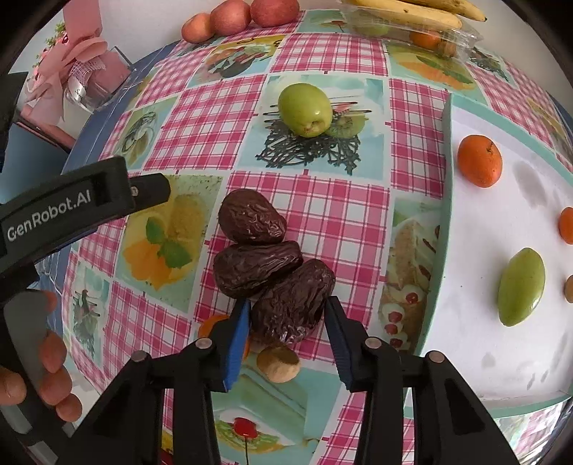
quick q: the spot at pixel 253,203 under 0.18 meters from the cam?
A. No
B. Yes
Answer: B. Yes
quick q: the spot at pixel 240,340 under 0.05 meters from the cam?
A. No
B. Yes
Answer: A. No
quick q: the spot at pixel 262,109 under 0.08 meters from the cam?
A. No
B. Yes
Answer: A. No
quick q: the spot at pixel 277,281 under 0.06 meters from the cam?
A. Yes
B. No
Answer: B. No
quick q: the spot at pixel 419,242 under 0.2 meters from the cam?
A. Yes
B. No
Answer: A. Yes
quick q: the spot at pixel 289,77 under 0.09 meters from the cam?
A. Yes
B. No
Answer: B. No
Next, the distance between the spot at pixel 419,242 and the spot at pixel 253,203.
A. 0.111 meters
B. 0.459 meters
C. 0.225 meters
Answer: A. 0.111 meters
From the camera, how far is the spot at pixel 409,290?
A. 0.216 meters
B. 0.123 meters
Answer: B. 0.123 meters
